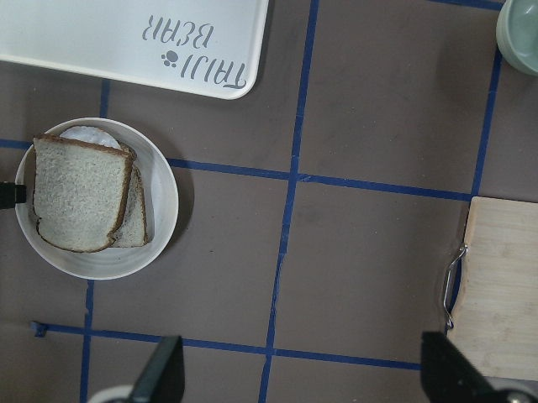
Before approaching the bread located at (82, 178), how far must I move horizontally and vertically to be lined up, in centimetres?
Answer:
Left: 23.1 centimetres / up: 5.2 centimetres
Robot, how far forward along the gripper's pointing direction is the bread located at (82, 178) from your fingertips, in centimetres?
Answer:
30.1 centimetres
